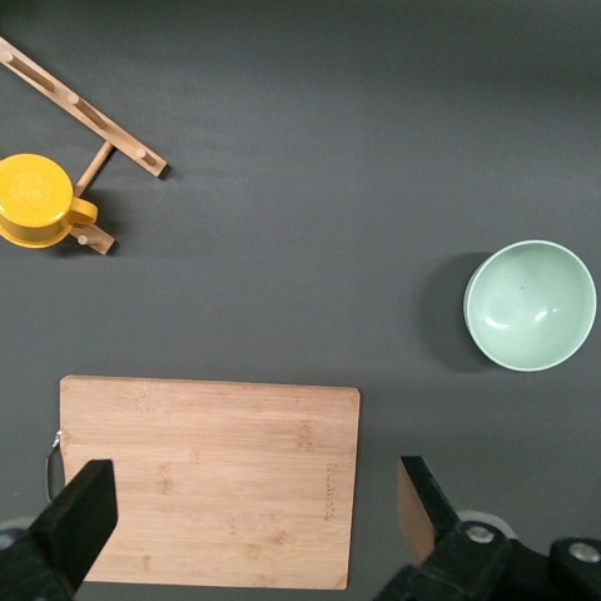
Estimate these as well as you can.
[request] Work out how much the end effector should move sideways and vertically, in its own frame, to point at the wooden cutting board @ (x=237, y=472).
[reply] Move 4.9 cm left and 15.8 cm down.
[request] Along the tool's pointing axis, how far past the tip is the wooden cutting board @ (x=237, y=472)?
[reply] Looks like 36.8 cm.
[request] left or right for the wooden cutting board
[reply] Left, I think.
